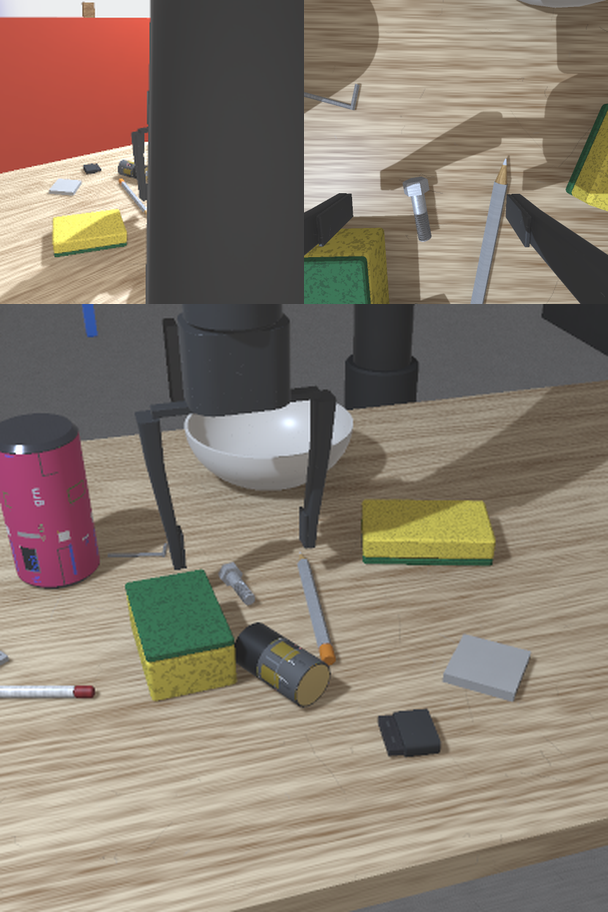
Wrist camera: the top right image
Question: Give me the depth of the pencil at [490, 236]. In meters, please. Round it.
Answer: Approximately 0.14 m.

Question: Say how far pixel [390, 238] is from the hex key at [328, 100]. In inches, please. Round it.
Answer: Approximately 4 in.

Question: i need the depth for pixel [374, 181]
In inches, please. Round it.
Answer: Approximately 6 in.

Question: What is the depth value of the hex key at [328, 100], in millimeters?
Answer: Approximately 130 mm.

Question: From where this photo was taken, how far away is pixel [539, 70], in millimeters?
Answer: Approximately 139 mm.

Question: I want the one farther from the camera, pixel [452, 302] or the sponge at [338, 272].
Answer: Pixel [452, 302].

